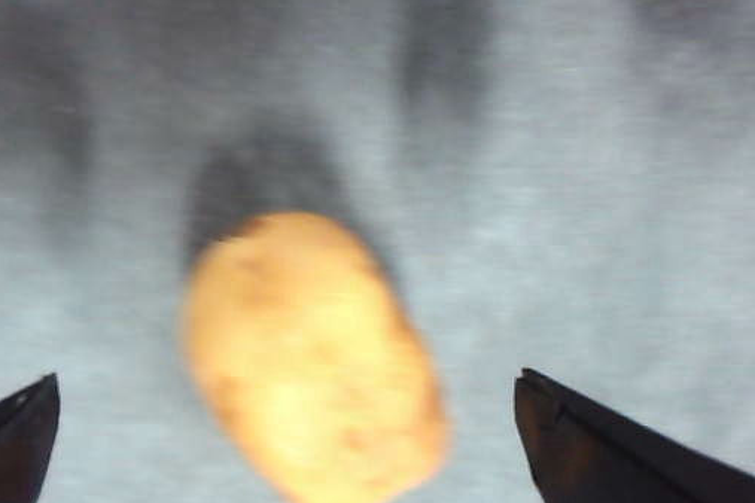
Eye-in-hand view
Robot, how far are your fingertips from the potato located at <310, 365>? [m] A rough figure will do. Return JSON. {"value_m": 0.03}
